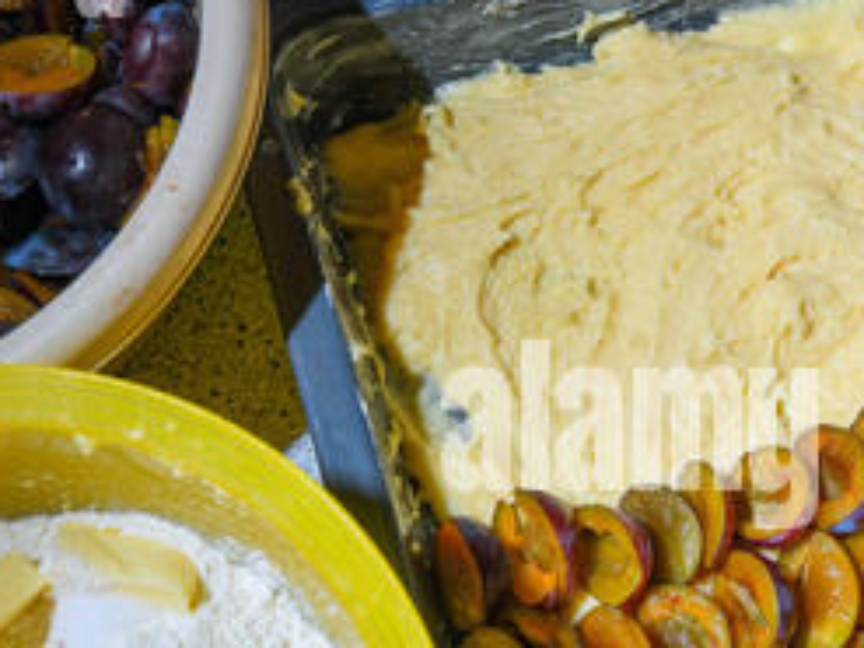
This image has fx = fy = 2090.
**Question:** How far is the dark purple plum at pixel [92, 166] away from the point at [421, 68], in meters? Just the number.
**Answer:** 0.126

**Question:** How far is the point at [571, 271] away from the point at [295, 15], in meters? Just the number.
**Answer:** 0.113

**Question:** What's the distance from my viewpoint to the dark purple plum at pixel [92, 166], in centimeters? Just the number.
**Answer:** 57.2

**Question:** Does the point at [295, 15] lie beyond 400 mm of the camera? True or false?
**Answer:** true

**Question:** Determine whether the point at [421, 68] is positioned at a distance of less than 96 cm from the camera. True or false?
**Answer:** true

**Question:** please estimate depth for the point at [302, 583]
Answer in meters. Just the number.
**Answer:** 0.555

